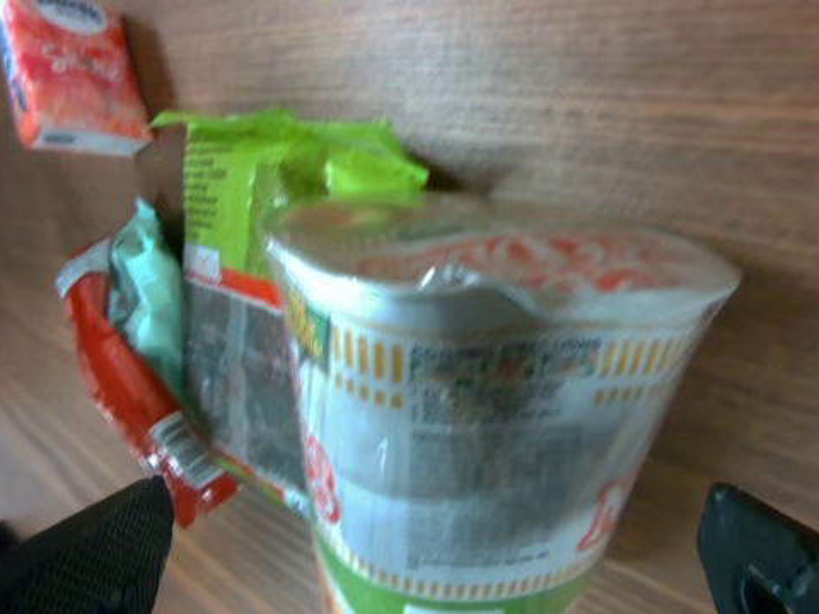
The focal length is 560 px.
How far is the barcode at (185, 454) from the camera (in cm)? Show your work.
Real size ≈ 3.2 cm
Edge pixels: (161, 420), (206, 484)
Size in pixels = √((206 − 161)² + (484 − 420)²) = 78 px
Depth = focal length × real size ÷ size in pixels = 560 × 3.2 ÷ 78 = 23.0 cm
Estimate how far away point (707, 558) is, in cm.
9.3
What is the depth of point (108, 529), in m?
0.077
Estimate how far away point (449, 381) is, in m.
0.092
